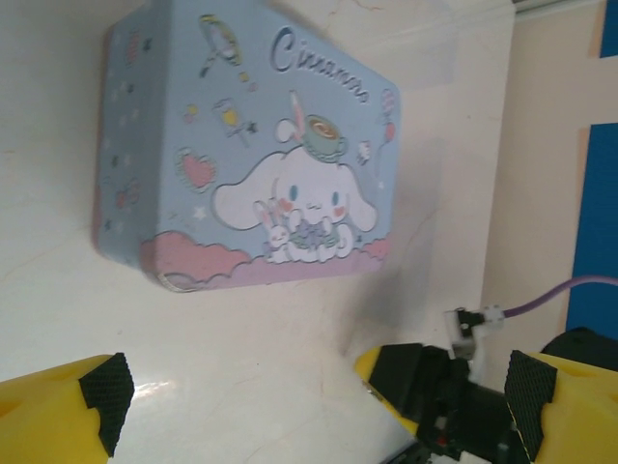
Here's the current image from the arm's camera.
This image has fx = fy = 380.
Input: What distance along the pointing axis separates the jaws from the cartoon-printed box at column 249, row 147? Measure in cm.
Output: ~10.1 cm.
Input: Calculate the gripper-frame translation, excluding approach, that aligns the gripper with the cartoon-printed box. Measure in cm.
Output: Left: 2.9 cm, then up: 3.2 cm.
